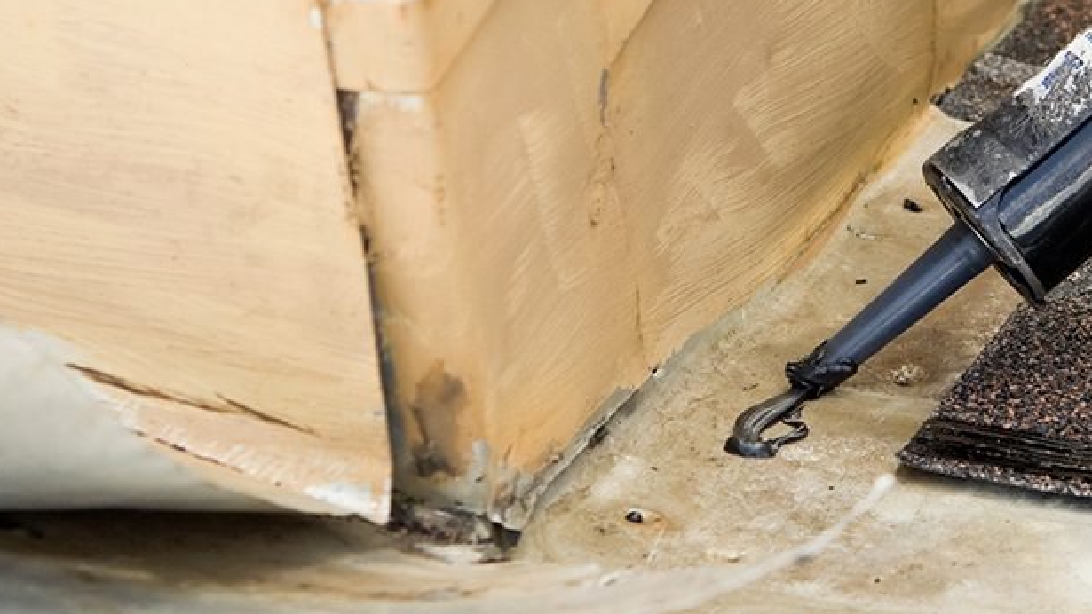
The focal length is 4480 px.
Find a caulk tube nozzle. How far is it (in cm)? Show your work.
Location: (858, 341)
Endpoints: (730, 456), (977, 238)
Size in pixels = sqrt((977 - 730)^2 + (456 - 238)^2) = 329 px
Real size ≈ 7.3 cm
Distance from the camera = focal length * real size / size in pixels = 4480 * 7.3 / 329 = 99.4 cm
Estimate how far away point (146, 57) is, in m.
0.885
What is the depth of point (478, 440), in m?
0.918
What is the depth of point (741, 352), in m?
1.024
